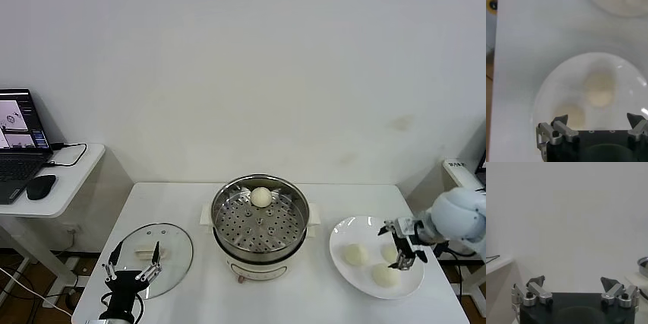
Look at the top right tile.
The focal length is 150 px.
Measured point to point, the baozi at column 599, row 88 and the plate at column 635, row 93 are 10.3 cm apart.
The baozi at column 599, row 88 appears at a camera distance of 36.0 cm.
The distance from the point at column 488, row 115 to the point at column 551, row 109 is 81.3 cm.
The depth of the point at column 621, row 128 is 36.9 cm.
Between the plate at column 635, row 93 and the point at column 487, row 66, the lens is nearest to the plate at column 635, row 93.
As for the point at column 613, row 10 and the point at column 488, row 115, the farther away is the point at column 488, row 115.
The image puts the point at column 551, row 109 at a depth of 34.6 cm.
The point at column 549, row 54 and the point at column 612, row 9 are 20.3 cm apart.
